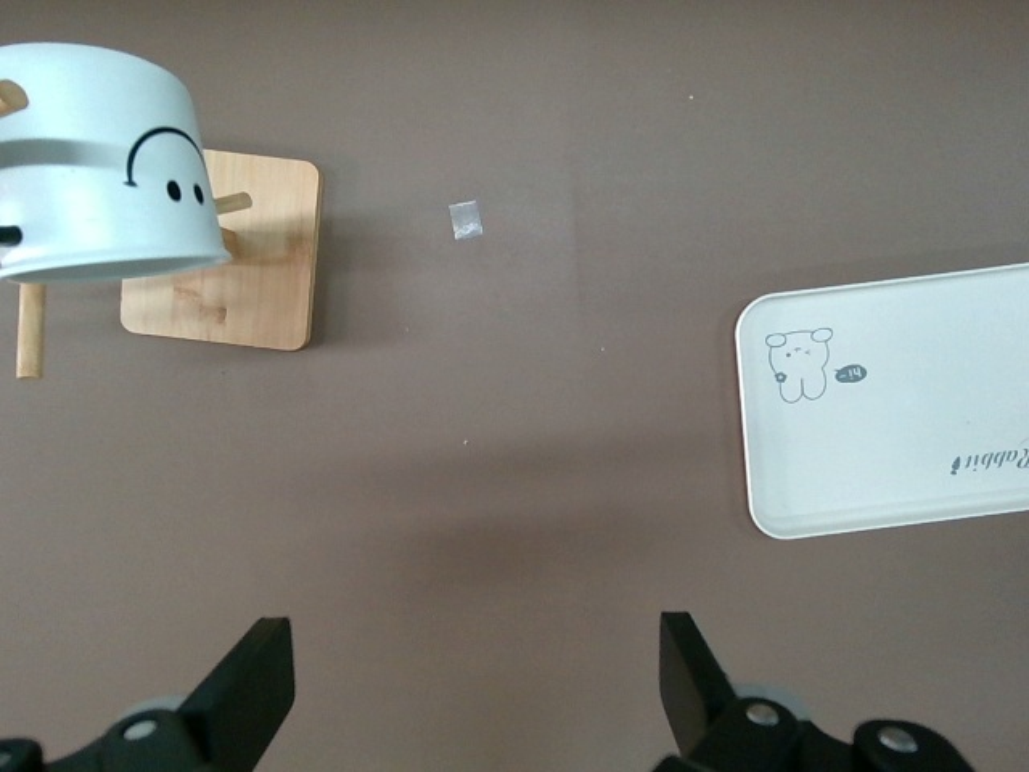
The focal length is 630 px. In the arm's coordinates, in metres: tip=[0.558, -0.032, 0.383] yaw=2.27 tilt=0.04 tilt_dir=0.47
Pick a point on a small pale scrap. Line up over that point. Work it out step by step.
Small pale scrap: pixel (467, 221)
Where the gripper would land: (512, 407)
Error right in the image ≈ -0.035 m
Error up in the image ≈ 0.162 m
Image right, in the arm's axes = (cos(yaw), sin(yaw)) = (cos(2.27), sin(2.27)) = (-0.644, 0.765)
Image up, in the arm's axes = (-sin(yaw), cos(yaw)) = (-0.765, -0.644)
Move = error right × image right + error up × image up = -0.035 × (-0.644, 0.765) + 0.162 × (-0.765, -0.644) = (-0.101, -0.131) m
New position = tip + move = (0.558, -0.032) + (-0.101, -0.131) = (0.457, -0.163) m
Distance to move = √((-0.101)² + (-0.131)²) = 0.165 m
Lined up to begin with (within 0.02 m)? 0.165 ≥ 0.02, so no
